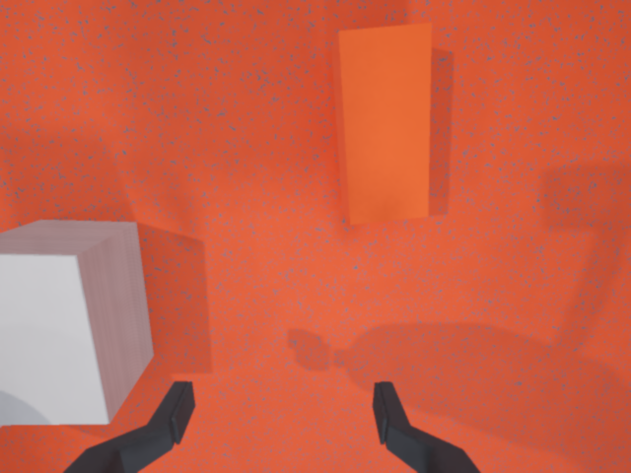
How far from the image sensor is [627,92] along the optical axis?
0.552 ft

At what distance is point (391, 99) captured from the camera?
0.447ft

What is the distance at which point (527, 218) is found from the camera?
18.7 cm

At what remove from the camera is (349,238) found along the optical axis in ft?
0.608

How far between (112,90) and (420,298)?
0.202 metres

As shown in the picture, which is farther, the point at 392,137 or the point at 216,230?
the point at 216,230

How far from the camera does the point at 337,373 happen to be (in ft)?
0.703

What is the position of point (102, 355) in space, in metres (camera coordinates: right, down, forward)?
(-0.098, 0.054, 0.147)

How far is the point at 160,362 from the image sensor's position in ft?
0.670

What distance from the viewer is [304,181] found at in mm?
174

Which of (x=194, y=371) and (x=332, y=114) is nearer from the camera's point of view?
(x=332, y=114)

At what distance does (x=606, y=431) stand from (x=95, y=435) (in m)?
0.373

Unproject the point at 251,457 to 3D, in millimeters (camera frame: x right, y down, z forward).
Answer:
(-46, 161, 233)

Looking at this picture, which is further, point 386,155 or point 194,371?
point 194,371

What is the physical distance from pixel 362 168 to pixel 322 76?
5.4cm

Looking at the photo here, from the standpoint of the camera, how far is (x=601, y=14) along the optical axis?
0.513 feet
